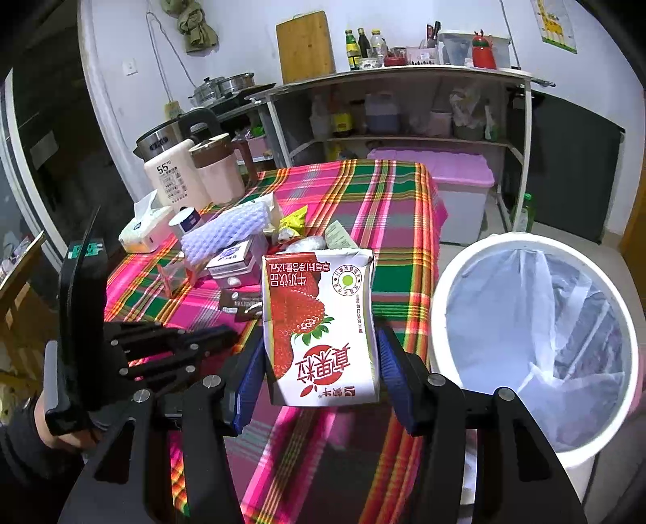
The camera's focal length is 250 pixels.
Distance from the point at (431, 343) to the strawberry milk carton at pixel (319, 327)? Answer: Straight line: 10.3 cm.
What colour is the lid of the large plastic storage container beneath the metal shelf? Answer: Light purple
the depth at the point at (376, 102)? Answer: Around 93.2 cm.
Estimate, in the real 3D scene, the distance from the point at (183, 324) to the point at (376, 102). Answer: Estimated: 115.7 cm.
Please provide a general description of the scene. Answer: A carton with strawberry artwork is positioned between the dark jaws of a gripper, in front of a table covered with a brightly coloured cloth. The table holds assorted household items, including pitchers and tissues, while a lined white waste bin stands to the right. Behind the table, a metal shelf holds bottles, containers and a wooden cutting board.
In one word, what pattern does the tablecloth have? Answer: Plaid
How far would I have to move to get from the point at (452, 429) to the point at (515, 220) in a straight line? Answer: 106.0 cm
